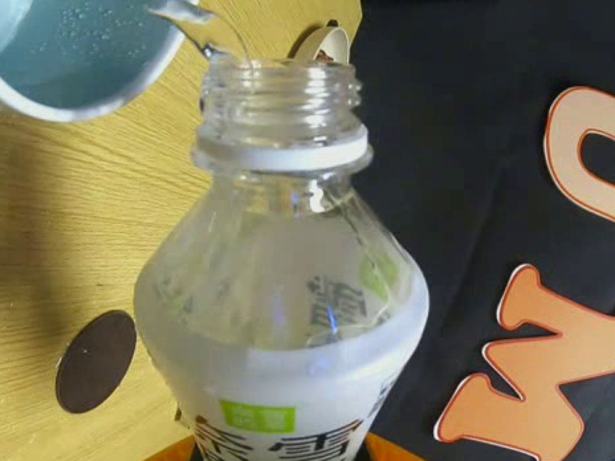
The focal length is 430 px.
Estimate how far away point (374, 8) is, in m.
0.73
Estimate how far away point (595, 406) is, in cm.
60.5
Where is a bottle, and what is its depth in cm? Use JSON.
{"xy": [281, 300], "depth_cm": 7.3}
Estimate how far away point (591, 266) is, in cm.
62.7
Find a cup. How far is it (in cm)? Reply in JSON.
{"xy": [81, 58], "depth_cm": 10.3}
